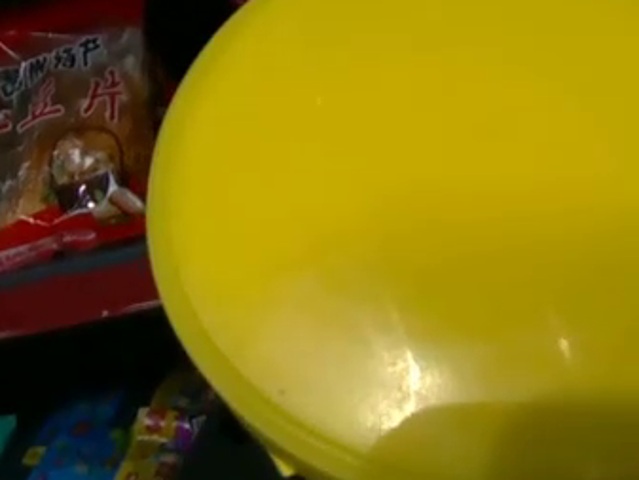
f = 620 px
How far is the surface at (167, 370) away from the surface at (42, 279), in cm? 48.9cm
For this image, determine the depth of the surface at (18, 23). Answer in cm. 61.5cm
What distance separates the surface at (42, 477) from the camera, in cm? 84.8cm
